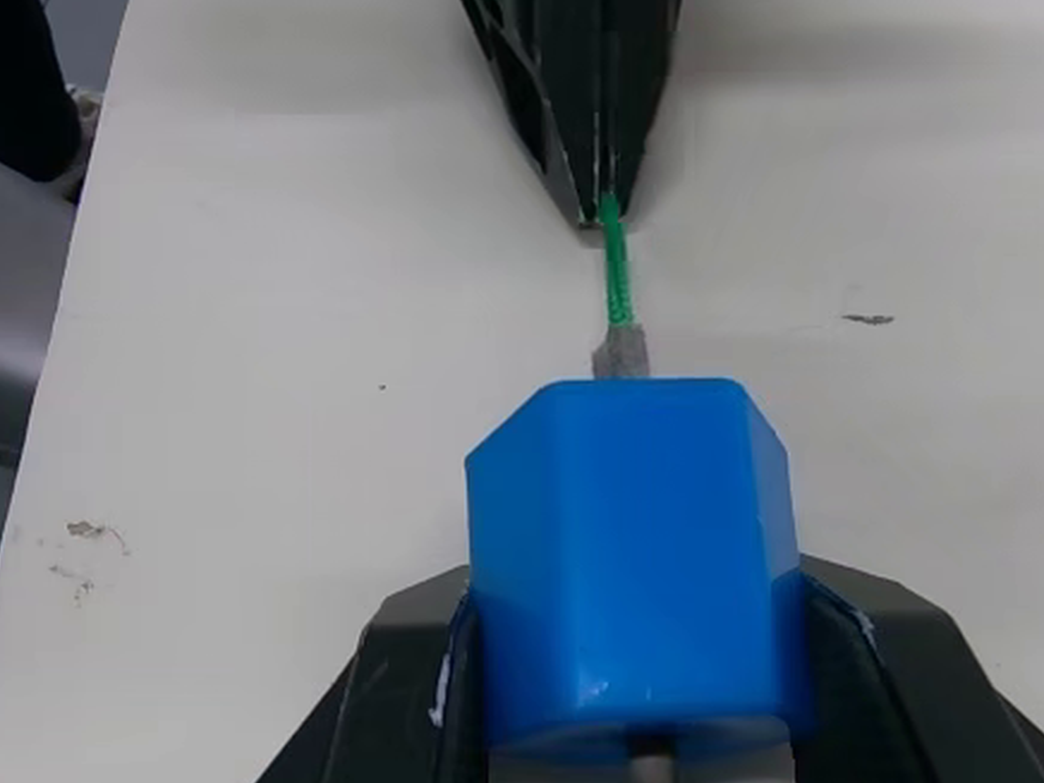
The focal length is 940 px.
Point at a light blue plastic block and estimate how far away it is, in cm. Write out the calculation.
Location: (628, 504)
Endpoints: (624, 381), (644, 730)
Span in pixels = √((644 − 624)² + (730 − 381)²) = 350 px
True span ≈ 3.0 cm
Depth = focal length × true span ÷ span in pixels = 940 × 3.0 ÷ 350 = 8.1 cm
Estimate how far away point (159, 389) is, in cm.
11.3
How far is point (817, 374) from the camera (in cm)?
11.4
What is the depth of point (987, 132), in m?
0.13
